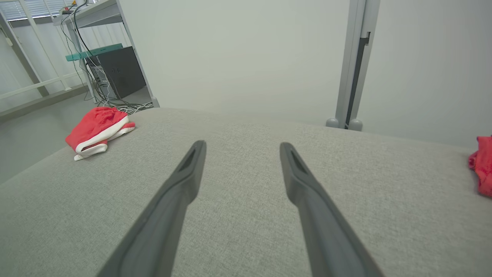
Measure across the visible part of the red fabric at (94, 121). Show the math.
True size ~ 14.1 cm
Endpoints: (66, 141), (115, 108)
Apparent size = sqrt((115 - 66)**2 + (141 - 108)**2) = 59 px
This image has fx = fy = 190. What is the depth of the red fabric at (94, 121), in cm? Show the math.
Distance from the camera = focal length * true size / apparent size = 190 * 14.1 / 59 = 45.4 cm
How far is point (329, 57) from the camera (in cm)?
53.3
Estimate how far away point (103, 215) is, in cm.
23.8
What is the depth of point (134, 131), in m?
0.441
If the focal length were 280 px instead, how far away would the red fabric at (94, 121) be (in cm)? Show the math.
Distance from the camera = focal length * true size / apparent size = 280 * 14.1 / 59 = 66.9 cm
